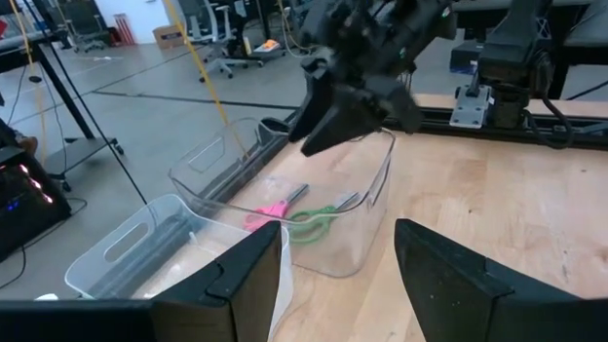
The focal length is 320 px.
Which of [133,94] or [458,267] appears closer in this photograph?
[458,267]

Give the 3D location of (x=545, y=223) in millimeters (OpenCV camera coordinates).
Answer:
(284, 62, 365)

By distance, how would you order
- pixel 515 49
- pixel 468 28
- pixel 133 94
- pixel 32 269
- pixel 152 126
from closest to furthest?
pixel 515 49, pixel 468 28, pixel 32 269, pixel 152 126, pixel 133 94

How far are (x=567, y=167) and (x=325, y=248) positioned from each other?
376 mm

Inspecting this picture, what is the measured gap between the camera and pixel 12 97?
10.984 ft

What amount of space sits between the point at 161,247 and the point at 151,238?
0.065ft

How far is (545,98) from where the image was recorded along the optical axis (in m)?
0.484

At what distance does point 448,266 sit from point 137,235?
0.379m

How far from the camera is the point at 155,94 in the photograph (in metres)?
3.982

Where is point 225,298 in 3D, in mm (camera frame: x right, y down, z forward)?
(-15, 24, 58)

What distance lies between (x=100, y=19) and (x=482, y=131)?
646.9 cm

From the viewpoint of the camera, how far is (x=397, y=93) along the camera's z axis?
24.1 centimetres

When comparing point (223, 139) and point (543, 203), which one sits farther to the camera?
point (223, 139)

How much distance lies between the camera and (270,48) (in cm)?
413.5

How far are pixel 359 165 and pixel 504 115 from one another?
0.248 meters

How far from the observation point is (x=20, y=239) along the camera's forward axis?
6.232 ft

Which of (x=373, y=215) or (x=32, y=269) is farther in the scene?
(x=32, y=269)

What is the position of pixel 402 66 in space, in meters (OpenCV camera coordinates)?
(0.096, -0.102, 0.308)

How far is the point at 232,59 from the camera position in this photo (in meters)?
4.152

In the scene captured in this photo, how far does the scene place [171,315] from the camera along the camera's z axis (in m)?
0.039

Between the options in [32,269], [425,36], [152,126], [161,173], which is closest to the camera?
[425,36]

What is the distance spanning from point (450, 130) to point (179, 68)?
4945mm

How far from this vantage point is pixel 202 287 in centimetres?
6.2
